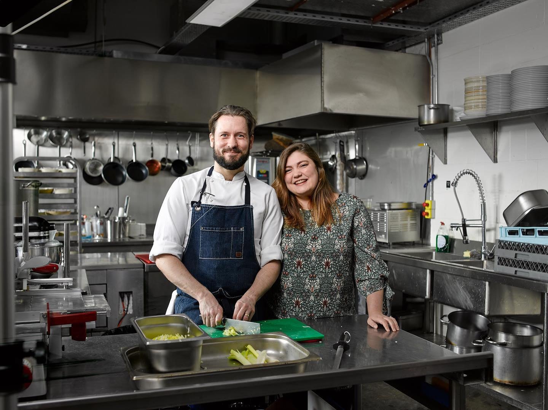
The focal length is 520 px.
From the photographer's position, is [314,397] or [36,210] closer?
[314,397]

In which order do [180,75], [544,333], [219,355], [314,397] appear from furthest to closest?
[180,75] > [544,333] > [314,397] > [219,355]

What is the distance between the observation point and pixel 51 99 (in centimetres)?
525

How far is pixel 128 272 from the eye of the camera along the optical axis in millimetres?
4121

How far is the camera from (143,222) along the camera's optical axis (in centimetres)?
621

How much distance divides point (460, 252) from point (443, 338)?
0.73 m

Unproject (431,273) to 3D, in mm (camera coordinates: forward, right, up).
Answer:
(3736, 1134, -495)

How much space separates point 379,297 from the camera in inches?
89.4

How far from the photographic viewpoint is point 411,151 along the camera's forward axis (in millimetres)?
4887

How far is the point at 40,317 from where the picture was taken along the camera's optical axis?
63.0 inches

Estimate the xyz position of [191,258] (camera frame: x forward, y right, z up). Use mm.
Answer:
(2291, -366, -236)

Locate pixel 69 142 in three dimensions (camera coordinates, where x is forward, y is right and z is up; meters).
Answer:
(5.86, -2.31, 0.71)

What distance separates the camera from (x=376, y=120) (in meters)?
5.10

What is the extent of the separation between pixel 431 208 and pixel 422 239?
0.32m

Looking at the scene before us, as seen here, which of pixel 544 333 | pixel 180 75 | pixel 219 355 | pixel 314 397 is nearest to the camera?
pixel 219 355

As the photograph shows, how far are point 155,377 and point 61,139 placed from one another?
5037mm

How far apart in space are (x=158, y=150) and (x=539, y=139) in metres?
4.21

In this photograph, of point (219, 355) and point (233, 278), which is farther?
point (233, 278)

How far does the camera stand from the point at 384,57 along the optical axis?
15.7 feet

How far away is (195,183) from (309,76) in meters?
2.77

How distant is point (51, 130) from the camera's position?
575cm

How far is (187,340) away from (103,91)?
458 centimetres

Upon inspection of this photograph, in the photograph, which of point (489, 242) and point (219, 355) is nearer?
point (219, 355)
